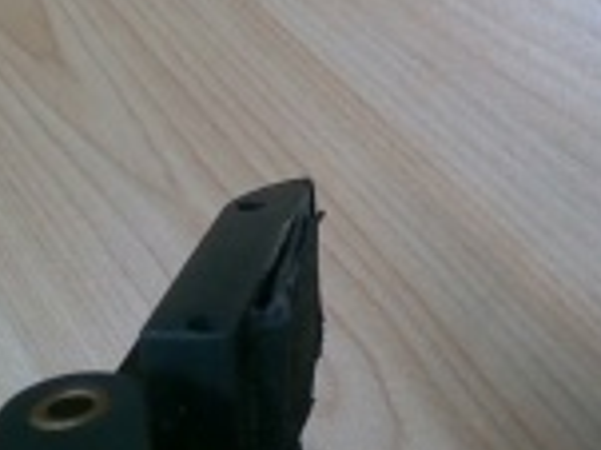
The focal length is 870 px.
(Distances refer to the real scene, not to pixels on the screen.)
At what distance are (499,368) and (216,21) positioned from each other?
0.313 ft

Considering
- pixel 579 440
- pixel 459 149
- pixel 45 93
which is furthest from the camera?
pixel 45 93

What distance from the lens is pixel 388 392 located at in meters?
0.14

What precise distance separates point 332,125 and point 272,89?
16 mm

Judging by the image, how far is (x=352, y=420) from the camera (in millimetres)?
136

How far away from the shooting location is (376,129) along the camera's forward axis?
6.15 inches

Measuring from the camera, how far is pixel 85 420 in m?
0.07

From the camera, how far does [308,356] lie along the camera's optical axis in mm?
88

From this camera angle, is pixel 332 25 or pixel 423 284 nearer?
pixel 423 284

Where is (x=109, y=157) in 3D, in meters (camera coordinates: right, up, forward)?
(-0.037, 0.014, 0.179)

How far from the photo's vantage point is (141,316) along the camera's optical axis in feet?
0.53

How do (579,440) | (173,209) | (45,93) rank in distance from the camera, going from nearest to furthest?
(579,440)
(173,209)
(45,93)

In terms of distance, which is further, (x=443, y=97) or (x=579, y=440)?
(x=443, y=97)

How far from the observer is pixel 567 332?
127 mm

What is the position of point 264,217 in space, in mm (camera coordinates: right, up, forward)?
(-3, 1, 93)

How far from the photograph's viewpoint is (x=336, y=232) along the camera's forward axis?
15.1cm

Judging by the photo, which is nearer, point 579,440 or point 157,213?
point 579,440

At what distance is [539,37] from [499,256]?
0.04 metres

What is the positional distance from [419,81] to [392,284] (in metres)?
0.04

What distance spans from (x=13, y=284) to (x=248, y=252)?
0.10 metres

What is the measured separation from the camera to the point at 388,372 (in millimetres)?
137

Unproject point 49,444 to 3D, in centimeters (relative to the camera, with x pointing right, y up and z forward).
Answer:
(-1.7, -1.6, 6.6)
